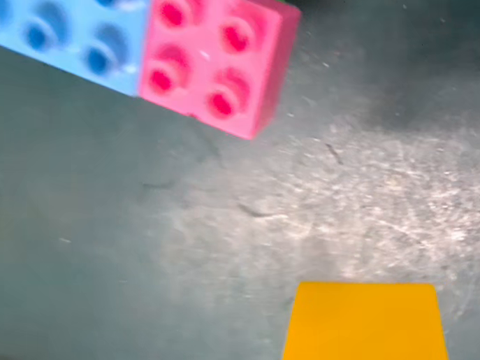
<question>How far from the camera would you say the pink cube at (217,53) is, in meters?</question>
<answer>around 0.119 meters</answer>
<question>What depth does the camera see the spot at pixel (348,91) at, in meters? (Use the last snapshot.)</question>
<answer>around 0.169 meters</answer>
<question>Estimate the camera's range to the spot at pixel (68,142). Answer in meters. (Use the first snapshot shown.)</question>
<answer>around 0.220 meters</answer>
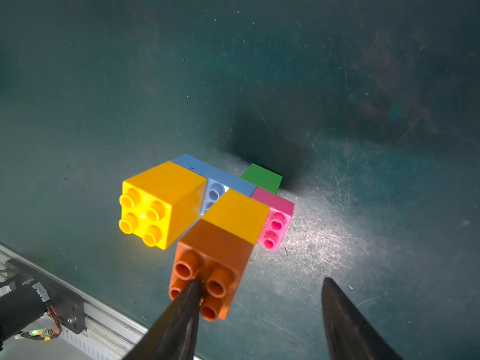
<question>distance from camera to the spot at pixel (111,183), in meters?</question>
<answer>around 0.286 meters</answer>
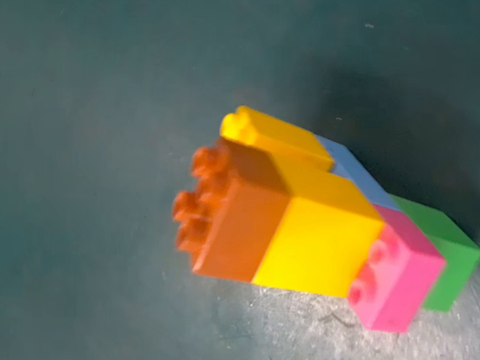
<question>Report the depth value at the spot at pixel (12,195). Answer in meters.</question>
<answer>around 0.376 meters</answer>
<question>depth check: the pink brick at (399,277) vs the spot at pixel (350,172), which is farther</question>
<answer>the spot at pixel (350,172)</answer>
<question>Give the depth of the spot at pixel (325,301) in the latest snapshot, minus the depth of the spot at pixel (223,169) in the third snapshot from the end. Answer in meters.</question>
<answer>0.042 meters</answer>
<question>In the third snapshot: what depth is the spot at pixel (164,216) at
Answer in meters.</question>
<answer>around 0.299 meters</answer>
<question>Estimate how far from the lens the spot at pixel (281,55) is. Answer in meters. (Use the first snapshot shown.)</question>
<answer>around 0.127 meters</answer>
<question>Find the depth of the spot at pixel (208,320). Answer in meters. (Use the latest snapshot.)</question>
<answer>around 0.285 meters</answer>
